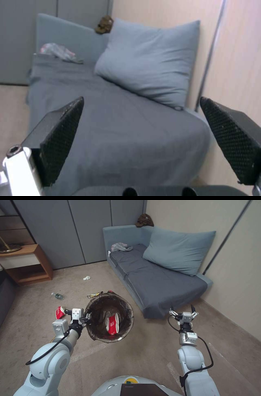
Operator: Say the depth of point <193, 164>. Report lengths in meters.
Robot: 0.593
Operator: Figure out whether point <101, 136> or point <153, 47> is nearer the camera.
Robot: point <101, 136>
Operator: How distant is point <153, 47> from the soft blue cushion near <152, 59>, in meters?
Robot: 0.070
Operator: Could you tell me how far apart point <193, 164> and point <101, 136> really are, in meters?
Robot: 0.459
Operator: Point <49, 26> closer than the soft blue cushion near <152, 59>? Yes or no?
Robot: No.
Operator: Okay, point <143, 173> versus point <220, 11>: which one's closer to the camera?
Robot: point <143, 173>
